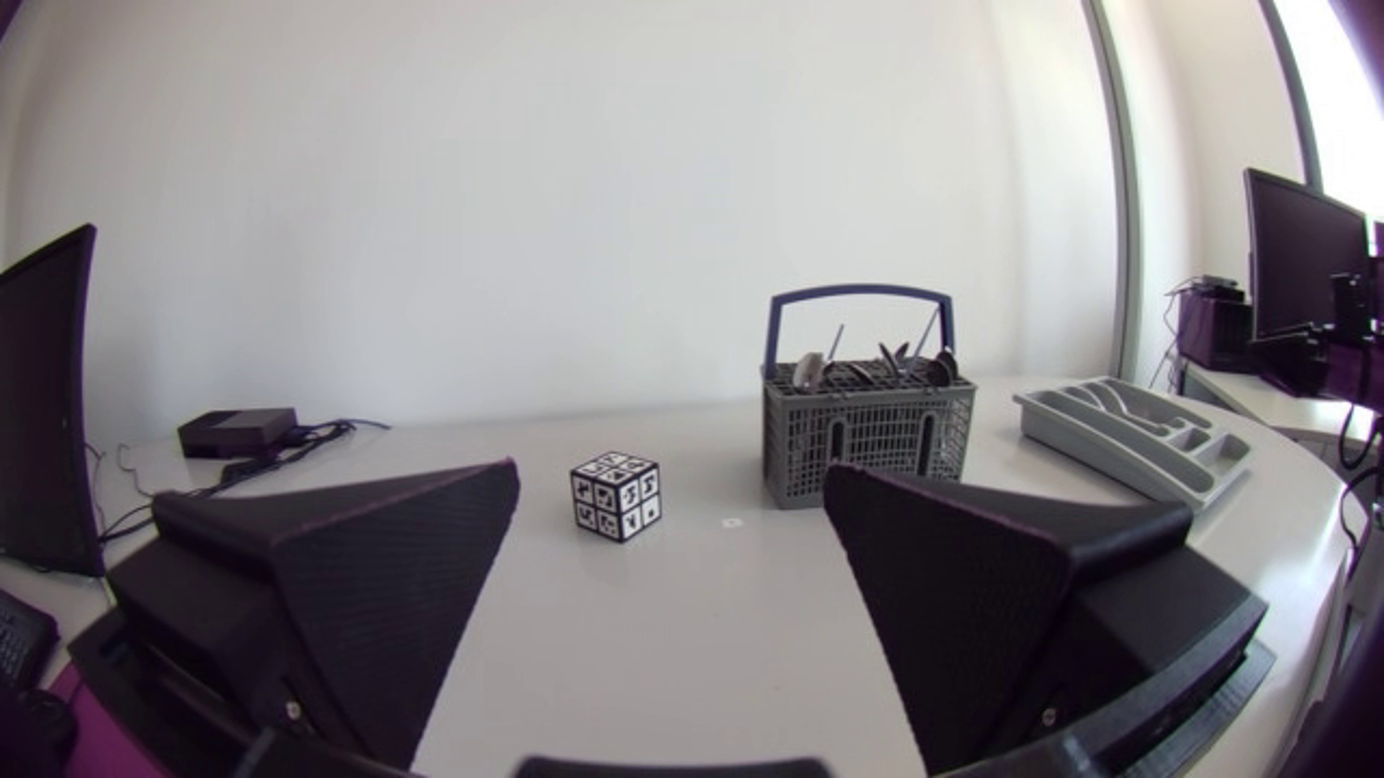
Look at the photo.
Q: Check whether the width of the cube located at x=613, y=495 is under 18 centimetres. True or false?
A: true
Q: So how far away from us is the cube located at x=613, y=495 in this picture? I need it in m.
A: 0.416 metres
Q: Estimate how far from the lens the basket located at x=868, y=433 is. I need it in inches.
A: 17.7 inches
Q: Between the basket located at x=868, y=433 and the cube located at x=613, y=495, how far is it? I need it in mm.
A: 251 millimetres
